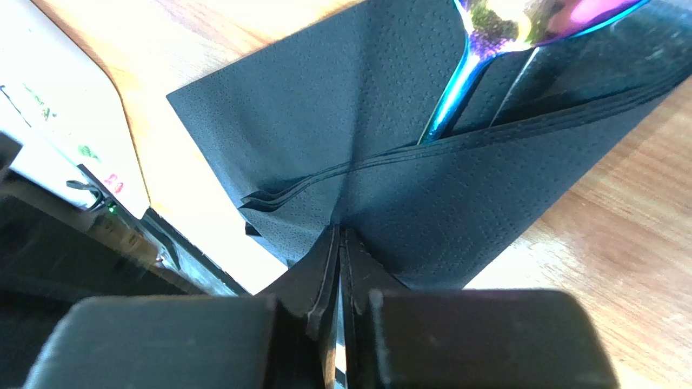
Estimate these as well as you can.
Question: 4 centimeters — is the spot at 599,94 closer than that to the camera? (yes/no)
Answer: no

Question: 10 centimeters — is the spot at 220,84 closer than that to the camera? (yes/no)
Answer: no

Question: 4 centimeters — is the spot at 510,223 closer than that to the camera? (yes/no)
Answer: no

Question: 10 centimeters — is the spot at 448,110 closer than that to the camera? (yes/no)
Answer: yes

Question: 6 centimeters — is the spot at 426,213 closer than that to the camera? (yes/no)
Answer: no

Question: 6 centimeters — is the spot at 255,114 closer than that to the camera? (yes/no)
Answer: no

